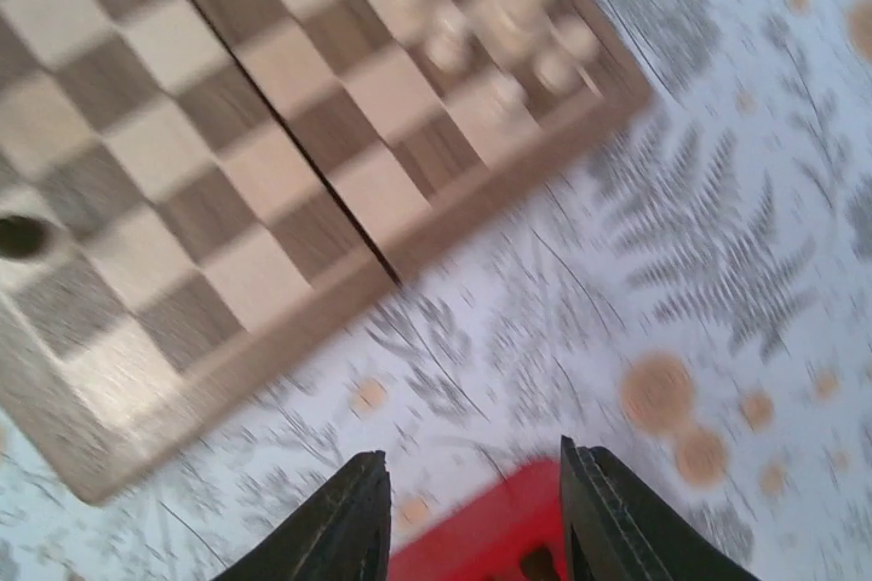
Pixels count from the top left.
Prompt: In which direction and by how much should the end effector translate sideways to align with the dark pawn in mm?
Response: 176 mm left

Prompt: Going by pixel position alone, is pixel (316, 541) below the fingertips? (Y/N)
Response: Y

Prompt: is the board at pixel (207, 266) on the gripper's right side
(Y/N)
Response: N

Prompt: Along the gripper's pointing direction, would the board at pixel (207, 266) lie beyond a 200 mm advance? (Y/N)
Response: N

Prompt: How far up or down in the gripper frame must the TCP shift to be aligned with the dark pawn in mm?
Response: 10 mm up

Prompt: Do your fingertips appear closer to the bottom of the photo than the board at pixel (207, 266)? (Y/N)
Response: Y

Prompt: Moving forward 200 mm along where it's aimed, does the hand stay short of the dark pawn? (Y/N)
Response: N

